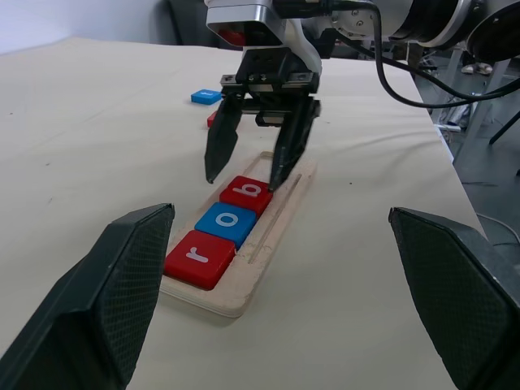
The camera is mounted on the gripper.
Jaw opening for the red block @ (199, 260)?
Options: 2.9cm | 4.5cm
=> 2.9cm
